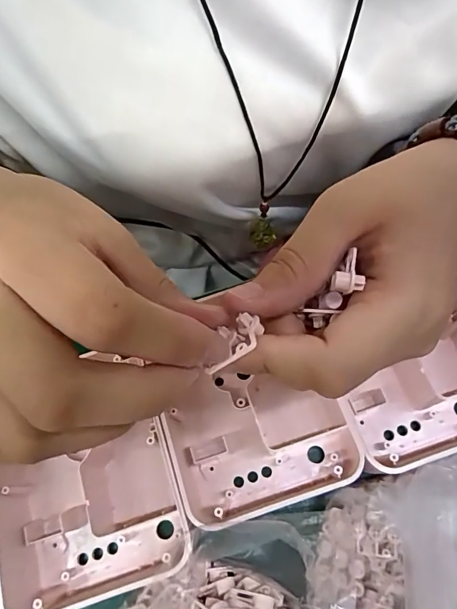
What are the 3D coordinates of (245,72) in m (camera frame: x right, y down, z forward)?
(0.007, -0.099, 0.184)

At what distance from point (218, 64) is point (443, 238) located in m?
0.119

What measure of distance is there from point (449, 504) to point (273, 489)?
0.313ft

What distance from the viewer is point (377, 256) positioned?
0.428 feet

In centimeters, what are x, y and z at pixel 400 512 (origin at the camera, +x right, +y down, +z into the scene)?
(8.3, 10.0, 18.4)

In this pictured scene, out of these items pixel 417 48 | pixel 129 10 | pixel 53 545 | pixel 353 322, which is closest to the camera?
pixel 353 322

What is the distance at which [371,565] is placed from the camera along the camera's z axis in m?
0.192

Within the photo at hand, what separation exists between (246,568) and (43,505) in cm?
12.8

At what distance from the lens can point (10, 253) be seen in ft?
0.335

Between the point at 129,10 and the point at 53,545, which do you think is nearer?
the point at 129,10

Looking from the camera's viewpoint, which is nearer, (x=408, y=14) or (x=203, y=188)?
(x=408, y=14)

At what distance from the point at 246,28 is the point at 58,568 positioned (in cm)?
28.7

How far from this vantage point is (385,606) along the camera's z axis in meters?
0.182

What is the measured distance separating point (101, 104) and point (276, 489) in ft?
0.723

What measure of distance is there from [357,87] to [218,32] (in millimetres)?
68

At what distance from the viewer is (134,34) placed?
0.559ft

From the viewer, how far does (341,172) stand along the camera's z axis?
25.0 centimetres

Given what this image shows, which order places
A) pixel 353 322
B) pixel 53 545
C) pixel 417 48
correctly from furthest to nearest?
pixel 53 545 → pixel 417 48 → pixel 353 322

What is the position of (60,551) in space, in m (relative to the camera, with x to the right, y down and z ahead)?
(-0.098, 0.145, 0.225)

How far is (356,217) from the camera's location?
13.5cm

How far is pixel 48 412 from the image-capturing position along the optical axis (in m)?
0.090

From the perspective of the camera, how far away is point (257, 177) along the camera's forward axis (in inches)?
9.06

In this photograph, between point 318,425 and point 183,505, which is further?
point 318,425
